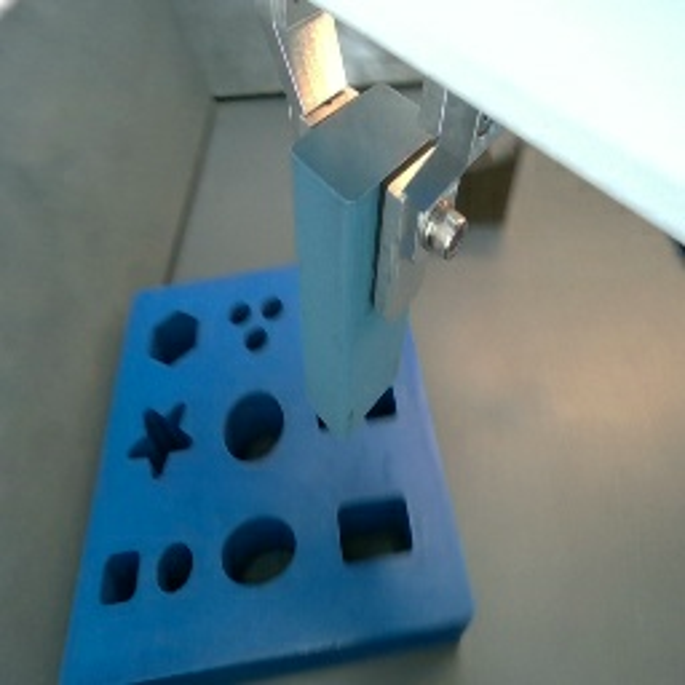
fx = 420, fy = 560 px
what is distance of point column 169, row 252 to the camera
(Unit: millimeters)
about 467 millimeters
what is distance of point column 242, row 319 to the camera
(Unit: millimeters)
about 359 millimeters
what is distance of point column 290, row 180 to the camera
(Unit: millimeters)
about 516 millimeters
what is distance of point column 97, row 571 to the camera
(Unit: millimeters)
about 254 millimeters
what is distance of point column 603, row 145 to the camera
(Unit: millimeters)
about 67 millimeters
